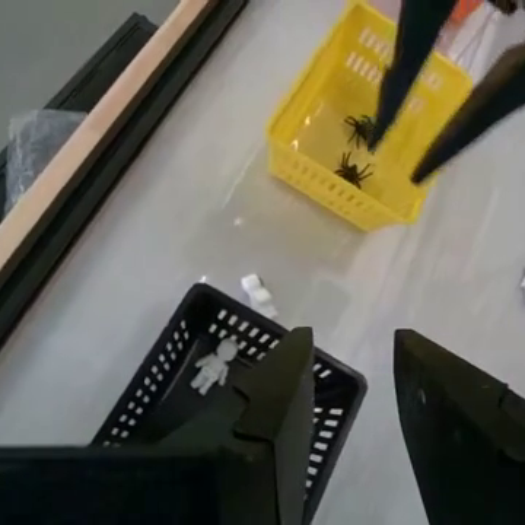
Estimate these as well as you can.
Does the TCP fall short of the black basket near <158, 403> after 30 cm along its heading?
no

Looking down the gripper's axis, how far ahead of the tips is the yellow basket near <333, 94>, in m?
around 0.31 m

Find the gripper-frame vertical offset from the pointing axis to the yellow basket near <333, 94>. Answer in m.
up 0.06 m

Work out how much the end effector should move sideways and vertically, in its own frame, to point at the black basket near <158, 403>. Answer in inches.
left 4 in and down 4 in

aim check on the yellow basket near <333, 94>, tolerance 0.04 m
no

